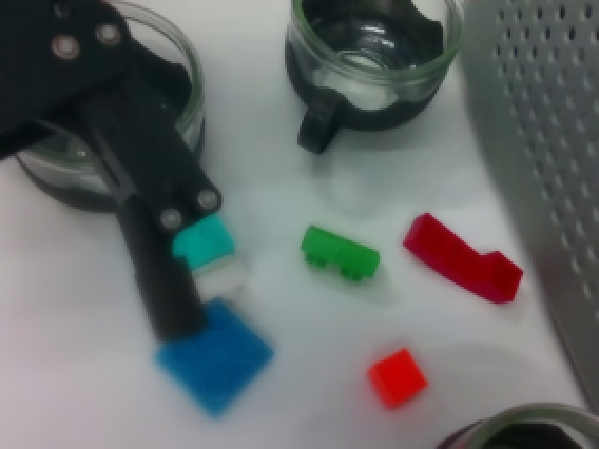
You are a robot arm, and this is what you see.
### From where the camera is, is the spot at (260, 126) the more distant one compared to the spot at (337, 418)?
yes

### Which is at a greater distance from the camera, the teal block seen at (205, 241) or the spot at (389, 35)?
spot at (389, 35)

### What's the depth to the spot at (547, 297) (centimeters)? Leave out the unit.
23.2

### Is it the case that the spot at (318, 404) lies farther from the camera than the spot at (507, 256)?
no

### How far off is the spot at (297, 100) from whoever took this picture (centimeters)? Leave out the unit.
27.1

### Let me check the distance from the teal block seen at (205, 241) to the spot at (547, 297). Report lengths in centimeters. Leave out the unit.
14.0

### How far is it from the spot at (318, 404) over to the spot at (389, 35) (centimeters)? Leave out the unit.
17.3

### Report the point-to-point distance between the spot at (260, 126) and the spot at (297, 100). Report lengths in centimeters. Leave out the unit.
2.4

